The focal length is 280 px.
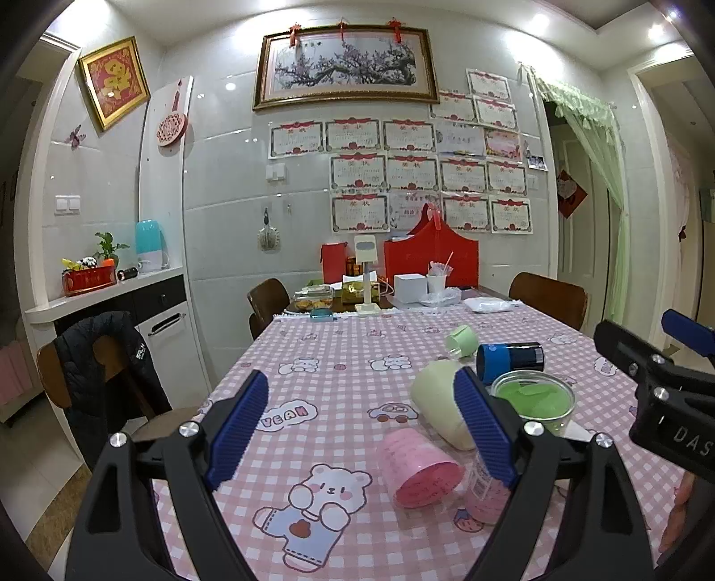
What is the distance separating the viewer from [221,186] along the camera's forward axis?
122.8cm

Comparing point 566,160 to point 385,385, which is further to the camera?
point 566,160

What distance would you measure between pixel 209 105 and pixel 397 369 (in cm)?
165.4

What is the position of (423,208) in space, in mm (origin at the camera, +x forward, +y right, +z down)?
(1290, 316, -447)

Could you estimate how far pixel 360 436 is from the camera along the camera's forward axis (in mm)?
320

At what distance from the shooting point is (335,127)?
3.886 ft

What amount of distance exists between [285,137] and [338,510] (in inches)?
57.36

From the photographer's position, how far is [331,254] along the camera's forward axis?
1.182 m

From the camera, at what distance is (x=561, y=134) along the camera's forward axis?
1591 millimetres

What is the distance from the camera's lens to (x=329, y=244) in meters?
1.193

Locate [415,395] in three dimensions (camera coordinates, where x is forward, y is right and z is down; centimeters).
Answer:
(33.7, 7.3, 12.5)

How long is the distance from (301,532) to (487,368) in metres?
0.345

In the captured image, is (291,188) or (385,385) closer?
(385,385)

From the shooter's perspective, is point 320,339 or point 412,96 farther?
point 412,96

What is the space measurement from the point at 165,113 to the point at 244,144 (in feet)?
2.133

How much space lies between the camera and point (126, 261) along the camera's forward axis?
1.027 meters

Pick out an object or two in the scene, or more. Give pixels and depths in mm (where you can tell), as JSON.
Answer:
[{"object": "cream cup", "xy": [440, 414], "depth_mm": 285}, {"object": "black jacket", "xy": [78, 366]}, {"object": "pink cup", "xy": [418, 467], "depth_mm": 198}, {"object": "small green cup", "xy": [463, 341], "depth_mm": 492}]

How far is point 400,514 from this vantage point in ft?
0.655
